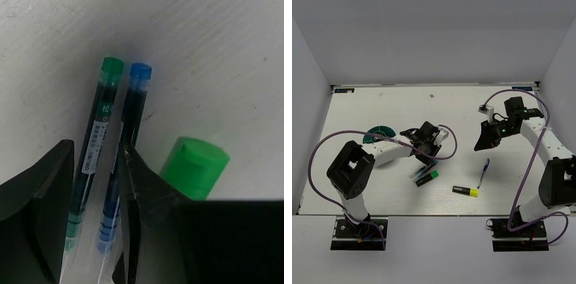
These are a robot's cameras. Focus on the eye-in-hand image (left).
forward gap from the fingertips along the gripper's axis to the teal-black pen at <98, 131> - 1.1 cm
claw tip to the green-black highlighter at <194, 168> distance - 5.1 cm
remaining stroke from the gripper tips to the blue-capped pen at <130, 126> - 1.4 cm
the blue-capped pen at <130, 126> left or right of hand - right
